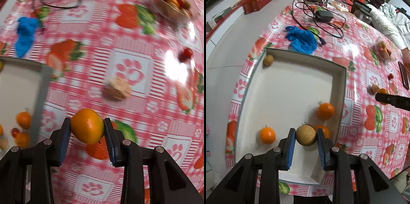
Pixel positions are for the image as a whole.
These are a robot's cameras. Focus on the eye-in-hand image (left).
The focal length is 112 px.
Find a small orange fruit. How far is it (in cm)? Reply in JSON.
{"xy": [87, 126], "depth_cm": 10.2}
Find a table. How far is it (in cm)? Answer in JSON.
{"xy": [133, 66], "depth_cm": 16.8}
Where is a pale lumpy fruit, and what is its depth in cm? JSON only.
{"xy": [119, 87], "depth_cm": 14.6}
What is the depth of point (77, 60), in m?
0.193
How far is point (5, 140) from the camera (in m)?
0.223
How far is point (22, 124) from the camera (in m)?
0.180
